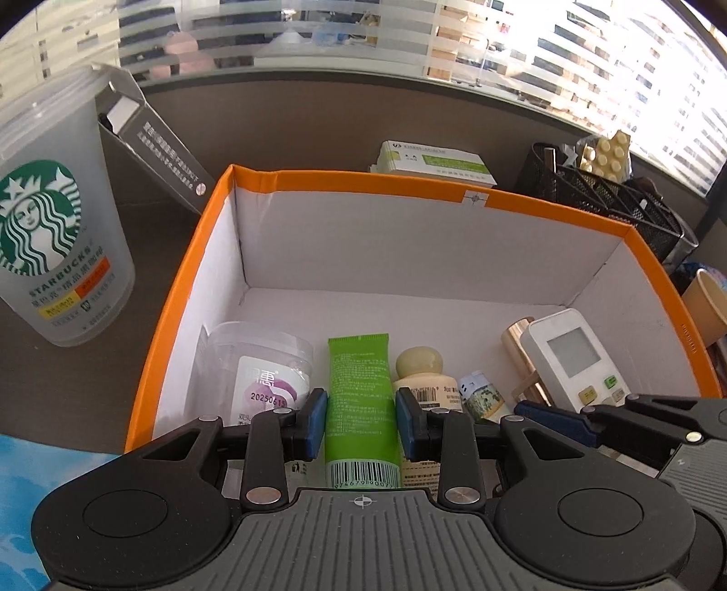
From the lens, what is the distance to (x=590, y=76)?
8.39 inches

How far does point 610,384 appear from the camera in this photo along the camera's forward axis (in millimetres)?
162

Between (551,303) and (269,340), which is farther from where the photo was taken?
(551,303)

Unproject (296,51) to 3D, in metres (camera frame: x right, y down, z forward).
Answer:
(-0.056, -0.213, 0.210)

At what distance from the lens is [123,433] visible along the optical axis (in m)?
0.167

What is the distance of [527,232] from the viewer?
204 mm

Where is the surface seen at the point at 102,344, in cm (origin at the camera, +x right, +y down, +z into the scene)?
(-19.9, 2.3, 20.1)

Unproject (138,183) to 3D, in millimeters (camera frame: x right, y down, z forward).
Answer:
(-234, -135, 275)

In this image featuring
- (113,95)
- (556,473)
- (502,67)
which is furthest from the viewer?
(502,67)

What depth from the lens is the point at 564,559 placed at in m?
0.037

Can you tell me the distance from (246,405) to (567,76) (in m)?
0.368

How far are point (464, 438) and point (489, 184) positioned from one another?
0.789ft

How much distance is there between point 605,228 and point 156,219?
0.393 meters

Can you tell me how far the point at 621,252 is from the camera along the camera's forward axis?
0.208 m

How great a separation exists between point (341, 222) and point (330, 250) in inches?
0.97

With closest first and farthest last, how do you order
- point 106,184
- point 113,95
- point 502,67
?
point 113,95 → point 106,184 → point 502,67

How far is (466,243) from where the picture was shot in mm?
212

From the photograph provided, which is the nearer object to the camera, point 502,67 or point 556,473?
point 556,473

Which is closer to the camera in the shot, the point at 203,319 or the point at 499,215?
the point at 203,319

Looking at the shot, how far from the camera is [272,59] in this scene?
0.701 ft

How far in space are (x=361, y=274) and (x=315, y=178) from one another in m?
0.083

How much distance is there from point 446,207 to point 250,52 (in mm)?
208

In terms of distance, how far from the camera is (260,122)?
25.1cm
